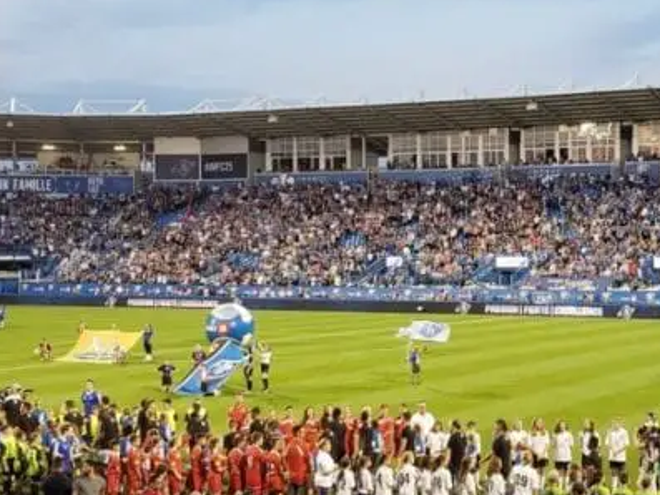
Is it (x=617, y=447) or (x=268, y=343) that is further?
(x=268, y=343)

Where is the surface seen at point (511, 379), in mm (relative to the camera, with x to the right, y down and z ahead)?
(5323, 3895, 33781)

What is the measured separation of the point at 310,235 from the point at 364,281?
9.94 m

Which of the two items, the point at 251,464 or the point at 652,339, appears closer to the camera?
the point at 251,464

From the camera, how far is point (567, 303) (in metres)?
57.0

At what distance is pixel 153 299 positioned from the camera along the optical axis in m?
68.7

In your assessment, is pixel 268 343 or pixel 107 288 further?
pixel 107 288

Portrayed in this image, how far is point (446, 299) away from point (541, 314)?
5.56 m

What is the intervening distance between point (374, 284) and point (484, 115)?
17678 millimetres

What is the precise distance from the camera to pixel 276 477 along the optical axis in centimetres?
1975

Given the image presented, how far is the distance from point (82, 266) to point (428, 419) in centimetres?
6213

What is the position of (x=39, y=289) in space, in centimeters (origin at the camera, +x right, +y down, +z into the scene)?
(-1716, 258, 7314)

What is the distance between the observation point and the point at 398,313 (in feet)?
194

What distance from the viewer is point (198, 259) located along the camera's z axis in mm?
78405

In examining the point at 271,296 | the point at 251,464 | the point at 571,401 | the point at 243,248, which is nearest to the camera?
the point at 251,464

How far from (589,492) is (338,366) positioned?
2132 centimetres

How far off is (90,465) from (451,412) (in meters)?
11.1

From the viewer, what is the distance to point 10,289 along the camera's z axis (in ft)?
242

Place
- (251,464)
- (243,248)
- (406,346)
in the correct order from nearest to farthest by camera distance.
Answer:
(251,464)
(406,346)
(243,248)

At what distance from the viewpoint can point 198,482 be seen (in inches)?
793

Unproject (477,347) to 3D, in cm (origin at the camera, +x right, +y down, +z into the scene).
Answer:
(541, 368, 4215)

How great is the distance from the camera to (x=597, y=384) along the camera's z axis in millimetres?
32451

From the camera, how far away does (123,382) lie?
36.7 metres
